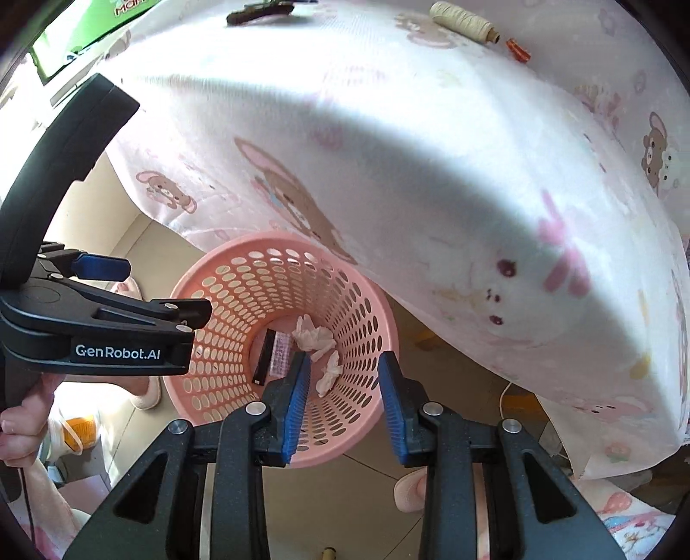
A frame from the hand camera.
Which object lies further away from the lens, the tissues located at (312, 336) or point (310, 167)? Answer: tissues located at (312, 336)
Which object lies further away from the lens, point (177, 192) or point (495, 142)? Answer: point (177, 192)
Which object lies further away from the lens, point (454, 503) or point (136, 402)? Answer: point (136, 402)
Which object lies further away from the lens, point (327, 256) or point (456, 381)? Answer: point (456, 381)
